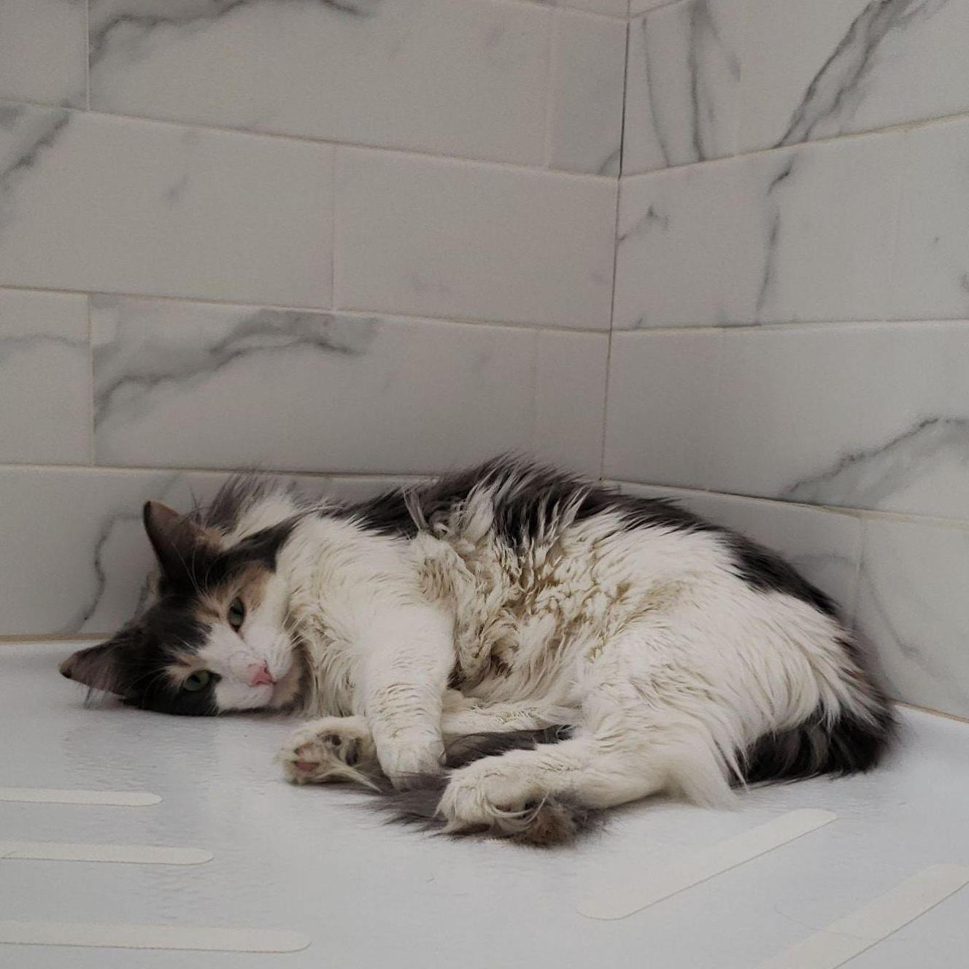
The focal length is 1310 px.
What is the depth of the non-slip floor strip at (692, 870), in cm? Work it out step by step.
Opposite edges: (581, 911), (831, 811)
Actual size ≈ 12.1 cm
Apparent size = sqrt((831 - 581)^2 + (911 - 811)^2) = 269 px
Distance = focal length * actual size / apparent size = 1310 * 12.1 / 269 = 58.9 cm
